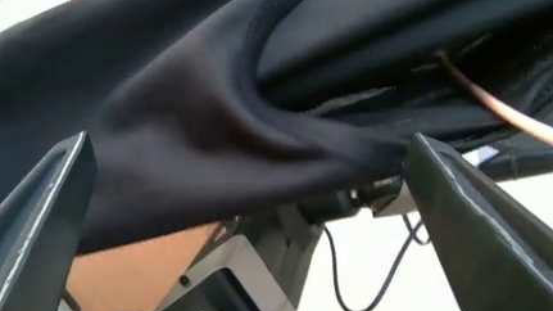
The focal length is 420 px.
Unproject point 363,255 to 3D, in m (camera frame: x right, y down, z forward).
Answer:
(0.349, 0.409, 1.754)

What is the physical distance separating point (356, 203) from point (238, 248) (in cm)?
16.7

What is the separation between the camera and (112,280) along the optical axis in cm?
124.3

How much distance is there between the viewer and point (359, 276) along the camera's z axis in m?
1.81

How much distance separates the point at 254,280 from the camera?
470 millimetres

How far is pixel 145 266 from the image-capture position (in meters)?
1.37

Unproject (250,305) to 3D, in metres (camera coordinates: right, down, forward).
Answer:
(-0.030, 0.167, 0.460)

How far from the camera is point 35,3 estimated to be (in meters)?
1.04

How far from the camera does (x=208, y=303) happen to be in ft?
1.43

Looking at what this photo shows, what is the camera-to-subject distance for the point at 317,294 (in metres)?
2.03

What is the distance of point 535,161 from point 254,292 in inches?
12.62

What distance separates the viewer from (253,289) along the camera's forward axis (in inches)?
18.22

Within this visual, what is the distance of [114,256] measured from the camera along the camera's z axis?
4.173ft

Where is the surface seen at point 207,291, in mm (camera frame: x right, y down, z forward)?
(-75, 145, 435)
